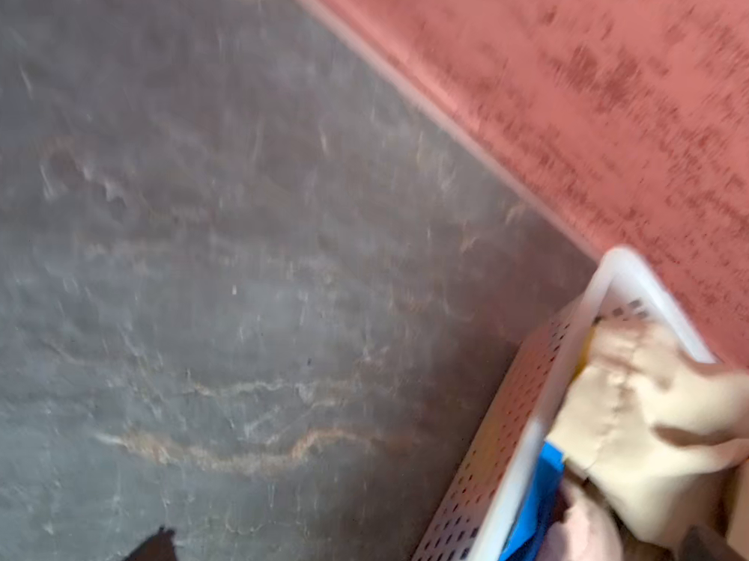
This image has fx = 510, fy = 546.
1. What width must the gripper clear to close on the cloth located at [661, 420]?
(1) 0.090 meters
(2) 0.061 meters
1
